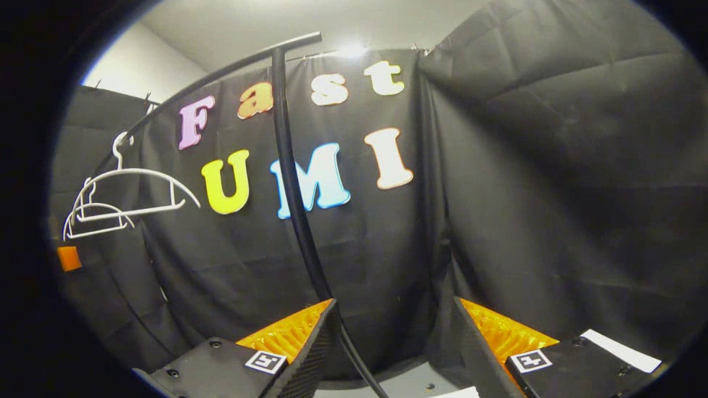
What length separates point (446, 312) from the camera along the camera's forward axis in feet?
3.03

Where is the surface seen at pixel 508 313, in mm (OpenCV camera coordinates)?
(509, 453, 573)

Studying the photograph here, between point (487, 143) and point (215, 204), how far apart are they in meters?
1.24

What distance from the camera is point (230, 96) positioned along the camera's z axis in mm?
1127

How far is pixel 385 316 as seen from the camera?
945 mm

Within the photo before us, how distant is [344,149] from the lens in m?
1.04

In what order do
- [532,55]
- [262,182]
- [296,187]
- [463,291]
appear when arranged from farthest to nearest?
[262,182] > [463,291] > [532,55] > [296,187]

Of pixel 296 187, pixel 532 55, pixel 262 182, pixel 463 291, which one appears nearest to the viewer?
pixel 296 187

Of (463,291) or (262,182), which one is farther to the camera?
(262,182)

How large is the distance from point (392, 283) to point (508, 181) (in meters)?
0.68

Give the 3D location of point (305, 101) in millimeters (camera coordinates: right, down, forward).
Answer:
(-271, -571, 1100)

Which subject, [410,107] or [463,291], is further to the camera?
[410,107]

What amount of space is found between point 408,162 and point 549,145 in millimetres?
623

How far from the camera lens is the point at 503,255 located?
0.63m

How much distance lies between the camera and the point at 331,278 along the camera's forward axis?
964mm

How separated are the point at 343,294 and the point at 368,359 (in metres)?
0.46

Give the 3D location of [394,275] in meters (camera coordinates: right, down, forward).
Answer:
(0.170, 0.383, 0.956)

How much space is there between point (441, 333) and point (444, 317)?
11.1 centimetres

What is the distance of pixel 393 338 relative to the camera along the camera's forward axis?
0.95 m

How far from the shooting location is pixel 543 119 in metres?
0.45

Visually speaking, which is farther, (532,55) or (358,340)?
(358,340)

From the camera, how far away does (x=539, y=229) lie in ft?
1.69

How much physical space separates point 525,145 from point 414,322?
1029mm
